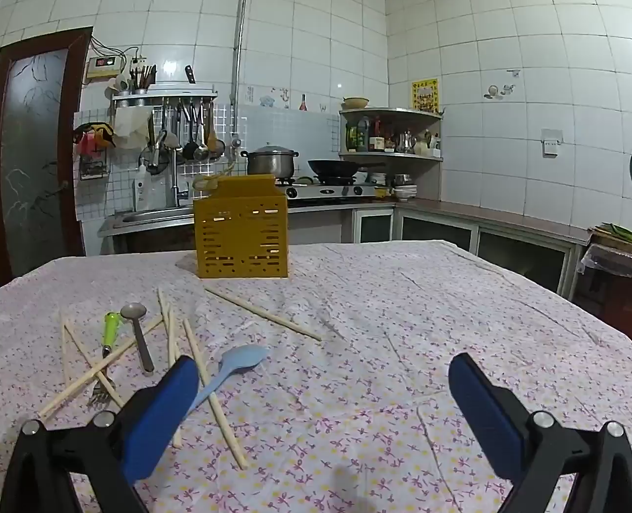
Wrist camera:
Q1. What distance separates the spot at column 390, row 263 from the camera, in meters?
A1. 0.549 meters

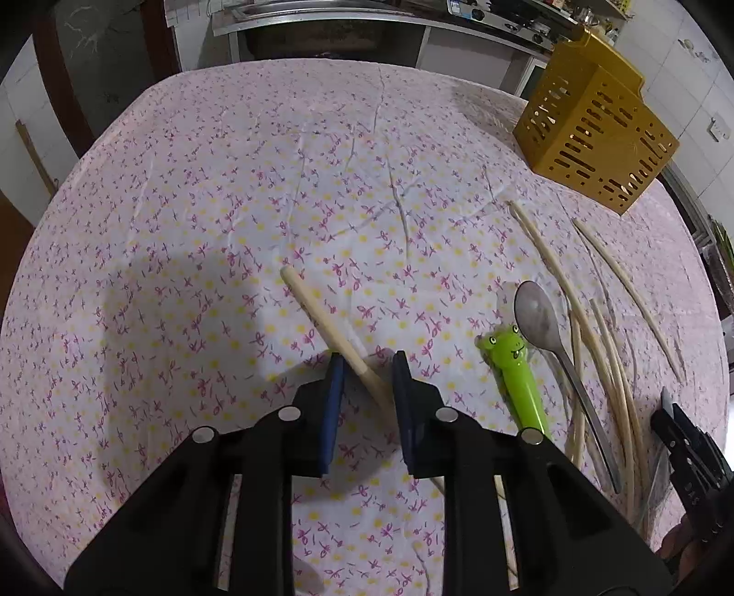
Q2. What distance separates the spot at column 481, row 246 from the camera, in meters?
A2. 0.160 meters

